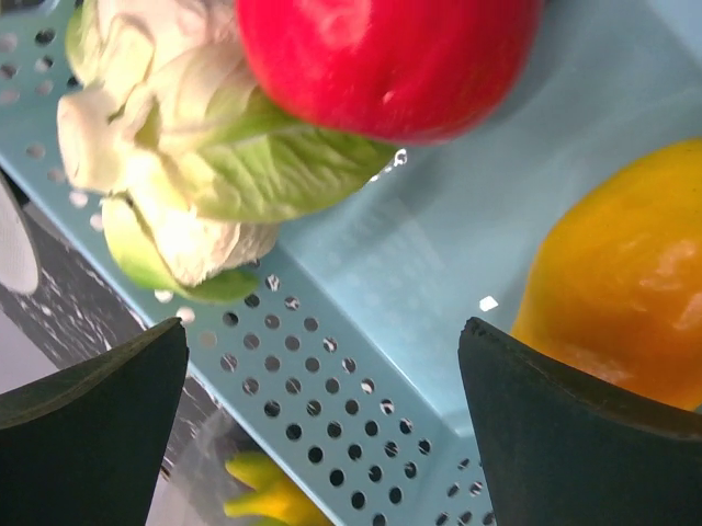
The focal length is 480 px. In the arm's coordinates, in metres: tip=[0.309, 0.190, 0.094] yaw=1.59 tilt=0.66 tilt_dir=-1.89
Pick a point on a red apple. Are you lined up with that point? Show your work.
Red apple: at (394, 70)
Going straight down, the gripper lands at: (431, 219)
Offset right in the picture ~ 0.012 m (as if seen from straight overhead; perspective puts the point's pixel left of the landing spot)
Offset up in the picture ~ 0.078 m
Picture right, in the arm's axes = (cos(yaw), sin(yaw)) = (cos(1.59), sin(1.59)) = (-0.019, 1.000)
Picture up, in the arm's axes = (-sin(yaw), cos(yaw)) = (-1.000, -0.019)
Move = offset right * picture right + offset up * picture up = 0.012 * (-0.019, 1.000) + 0.078 * (-1.000, -0.019) = (-0.078, 0.011) m
Goal = tip + move = (0.309, 0.190) + (-0.078, 0.011) = (0.231, 0.201) m
Length of the move = sqrt((-0.078)**2 + 0.011**2) = 0.079 m
Lined up (within 0.02 m)? 0.079 >= 0.02, so no
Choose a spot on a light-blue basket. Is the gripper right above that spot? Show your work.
Light-blue basket: at (326, 358)
Going straight down, the gripper lands at: (431, 219)
Offset right in the picture ~ -0.035 m
Offset up in the picture ~ -0.083 m
Picture right, in the arm's axes = (cos(yaw), sin(yaw)) = (cos(1.59), sin(1.59)) = (-0.019, 1.000)
Picture up, in the arm's axes = (-sin(yaw), cos(yaw)) = (-1.000, -0.019)
Move = offset right * picture right + offset up * picture up = -0.035 * (-0.019, 1.000) + (-0.083) * (-1.000, -0.019) = (0.084, -0.033) m
Goal = tip + move = (0.309, 0.190) + (0.084, -0.033) = (0.393, 0.157) m
Length of the move = sqrt(0.084**2 + (-0.033)**2) = 0.090 m
Lined up (within 0.02 m)? 0.090 >= 0.02, so no
